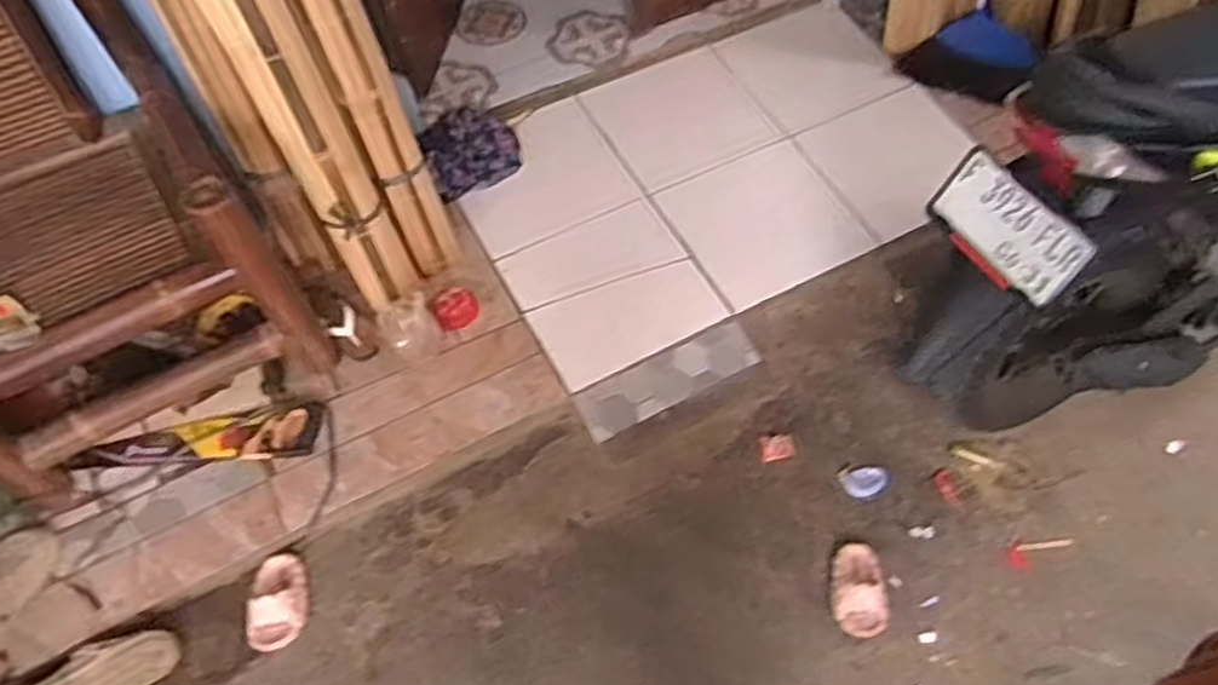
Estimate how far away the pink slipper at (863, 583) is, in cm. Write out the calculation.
Edge pixels: (853, 540), (863, 639)
True span parallel to the image plane ≈ 19.4 cm
Span in the image = √((863 - 853)² + (639 - 540)²) = 100 px
Focal length ≈ 850 px
Depth = focal length × true span / span in the image = 850 × 19.4 / 100 = 164.9 cm
